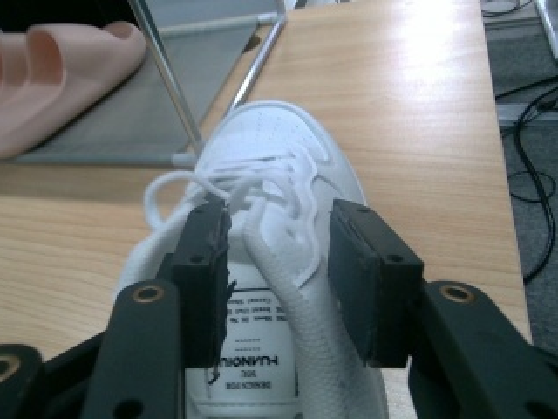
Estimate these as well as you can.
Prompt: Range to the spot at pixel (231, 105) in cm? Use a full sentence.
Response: Relative to the camera, the spot at pixel (231, 105) sits at a depth of 34.7 centimetres.

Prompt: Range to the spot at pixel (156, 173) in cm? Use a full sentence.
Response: Relative to the camera, the spot at pixel (156, 173) sits at a depth of 31.3 centimetres.

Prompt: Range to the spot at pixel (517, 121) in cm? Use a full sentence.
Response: Relative to the camera, the spot at pixel (517, 121) sits at a depth of 126.2 centimetres.

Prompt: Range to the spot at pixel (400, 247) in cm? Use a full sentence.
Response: Relative to the camera, the spot at pixel (400, 247) sits at a depth of 8.2 centimetres.

